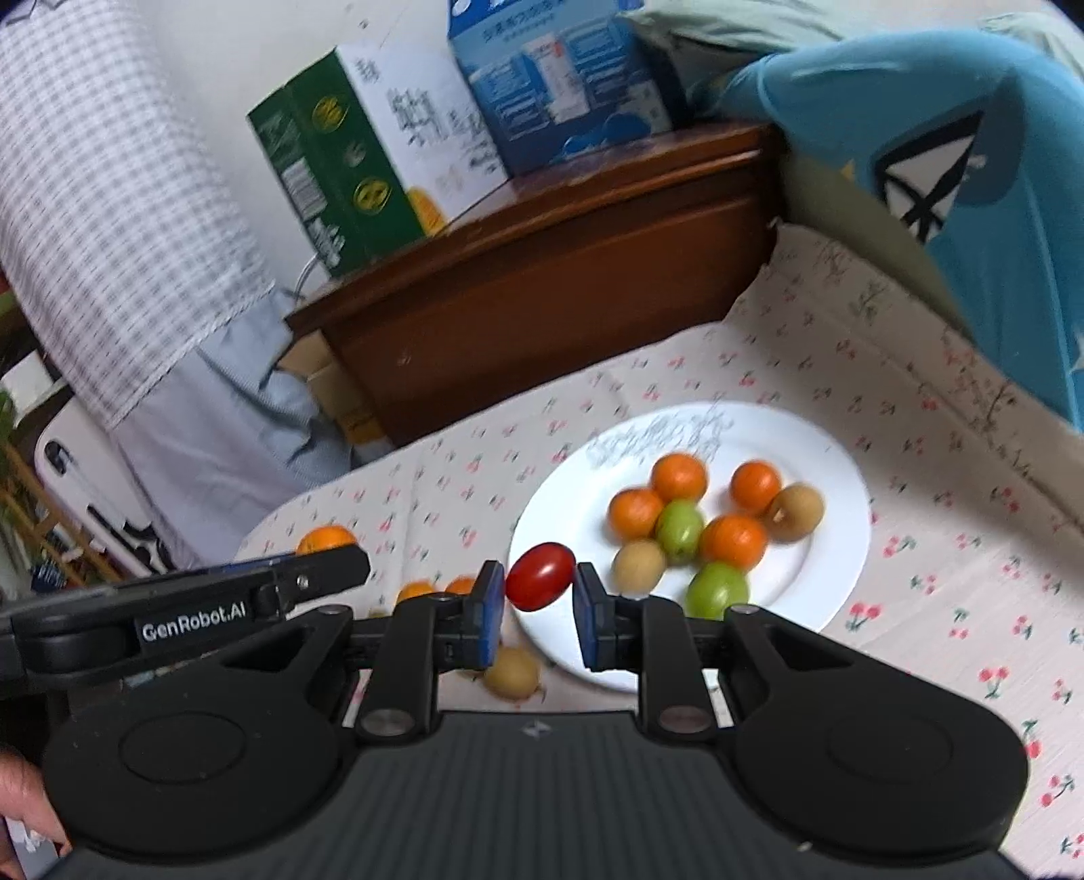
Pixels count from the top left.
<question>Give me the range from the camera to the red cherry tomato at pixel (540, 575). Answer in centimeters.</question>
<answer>14 cm</answer>
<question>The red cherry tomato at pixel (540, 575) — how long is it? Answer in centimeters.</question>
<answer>2 cm</answer>
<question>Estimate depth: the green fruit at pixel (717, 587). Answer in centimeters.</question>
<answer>21 cm</answer>
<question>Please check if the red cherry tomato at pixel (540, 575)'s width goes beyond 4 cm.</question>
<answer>No</answer>
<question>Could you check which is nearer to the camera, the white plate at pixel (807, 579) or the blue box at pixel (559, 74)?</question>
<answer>The white plate</answer>
